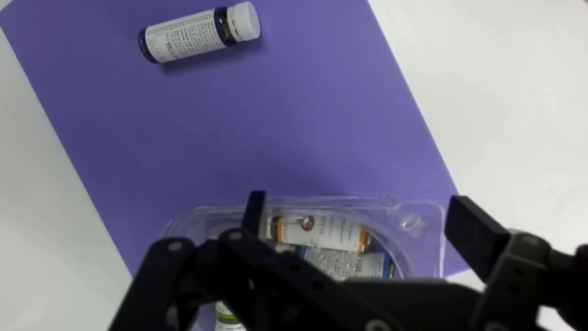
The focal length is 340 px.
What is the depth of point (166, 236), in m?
0.265
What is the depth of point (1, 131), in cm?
29.6
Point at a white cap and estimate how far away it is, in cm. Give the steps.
Pixel: (244, 21)
Edge pixels: (229, 24), (258, 18)
Span in the image = √((258 - 229)² + (24 - 18)²) = 30 px
Real span ≈ 2.0 cm
Depth = focal length · real span / span in the image = 340 · 2.0 / 30 = 22.7 cm
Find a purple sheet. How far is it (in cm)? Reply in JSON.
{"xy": [280, 115], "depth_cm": 23.6}
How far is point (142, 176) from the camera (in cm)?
27.0
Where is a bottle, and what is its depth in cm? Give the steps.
Pixel: (211, 30)
Edge pixels: (139, 48), (257, 18)
Span in the image = √((257 - 139)² + (48 - 18)²) = 122 px
Real span ≈ 8.2 cm
Depth = focal length · real span / span in the image = 340 · 8.2 / 122 = 22.9 cm
